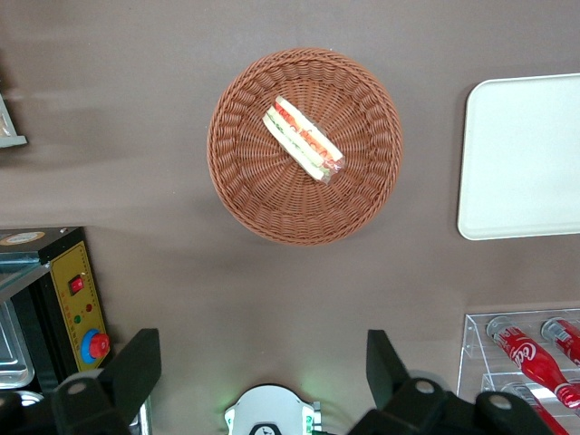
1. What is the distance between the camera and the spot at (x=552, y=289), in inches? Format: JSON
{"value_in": 25.9}
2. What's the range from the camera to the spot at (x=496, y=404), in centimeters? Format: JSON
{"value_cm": 9.4}
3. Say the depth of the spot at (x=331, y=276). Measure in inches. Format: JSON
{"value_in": 25.6}
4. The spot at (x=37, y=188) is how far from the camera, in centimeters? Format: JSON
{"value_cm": 59.7}
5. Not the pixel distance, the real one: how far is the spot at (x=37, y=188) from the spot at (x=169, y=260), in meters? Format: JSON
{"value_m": 0.250}
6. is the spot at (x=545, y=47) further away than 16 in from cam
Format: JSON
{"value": true}
